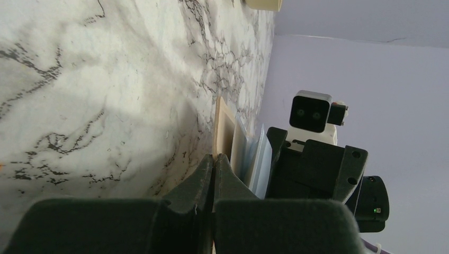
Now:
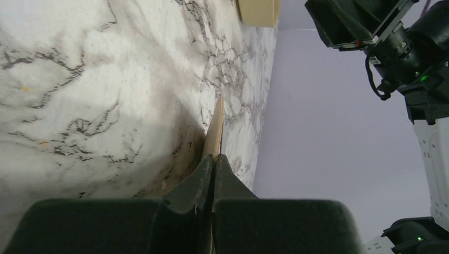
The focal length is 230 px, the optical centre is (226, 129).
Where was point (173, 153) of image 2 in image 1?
[166, 166]
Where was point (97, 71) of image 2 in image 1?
[78, 74]
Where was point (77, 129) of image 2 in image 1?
[49, 146]
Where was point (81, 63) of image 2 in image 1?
[57, 64]
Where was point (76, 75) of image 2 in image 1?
[49, 79]
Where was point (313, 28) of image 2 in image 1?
[309, 34]
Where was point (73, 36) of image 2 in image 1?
[47, 30]
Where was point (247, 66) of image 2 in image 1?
[244, 71]
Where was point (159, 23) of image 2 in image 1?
[155, 20]
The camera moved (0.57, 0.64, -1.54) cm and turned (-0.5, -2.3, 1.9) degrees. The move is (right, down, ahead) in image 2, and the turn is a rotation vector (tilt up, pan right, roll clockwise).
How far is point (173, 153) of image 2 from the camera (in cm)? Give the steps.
Match in image 1: (166, 166)
Lens distortion: small
Without the rotation = (166, 166) rotated by (0.5, 2.3, -1.9) degrees = (177, 165)
Disparity in y = 165 - 153 = 12 px
Pixels from centre = 165 - 129 = 36 px
Depth = (focal length * move down - pixels from centre * move ahead) / disparity = (230 * 0.64 - 36 * (-1.54)) / 12 = (147.2 - (-55.44)) / 12 = 202.64 / 12 = 16.9 cm
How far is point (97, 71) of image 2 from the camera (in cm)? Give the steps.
Match in image 1: (78, 74)
Lens distortion: small
Without the rotation = (78, 74) rotated by (0.5, 2.3, -1.9) degrees = (89, 78)
Disparity in x = 89 - 97 = -8 px, too small to triangulate
Estimated depth ~ 9.3 cm
